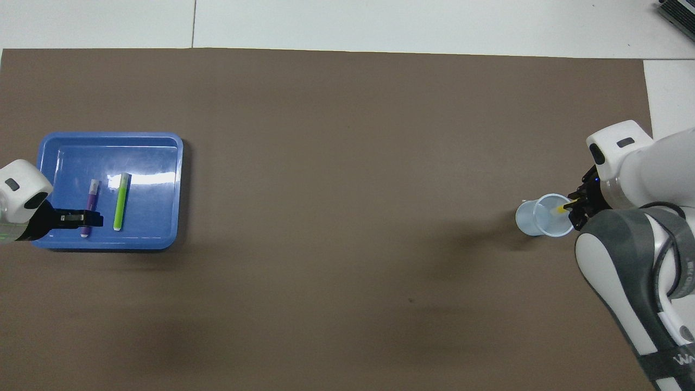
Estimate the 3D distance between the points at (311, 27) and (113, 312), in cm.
81.6
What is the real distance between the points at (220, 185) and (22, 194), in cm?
38.8
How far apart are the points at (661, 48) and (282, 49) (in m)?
0.956
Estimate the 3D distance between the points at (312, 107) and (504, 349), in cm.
72.0
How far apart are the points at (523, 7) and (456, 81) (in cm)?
27.3
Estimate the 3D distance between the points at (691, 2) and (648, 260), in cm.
91.8
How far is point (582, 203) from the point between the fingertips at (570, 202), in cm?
8.8
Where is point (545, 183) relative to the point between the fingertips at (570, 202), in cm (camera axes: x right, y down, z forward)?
5.2, -4.1, 18.7
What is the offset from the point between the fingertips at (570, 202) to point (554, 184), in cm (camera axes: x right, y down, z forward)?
7.3, -3.8, 18.5
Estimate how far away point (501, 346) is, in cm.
83.7
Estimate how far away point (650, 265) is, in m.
0.372
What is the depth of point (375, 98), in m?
0.924
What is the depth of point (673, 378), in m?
0.343
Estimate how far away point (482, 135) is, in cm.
90.9
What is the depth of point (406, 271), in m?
0.858
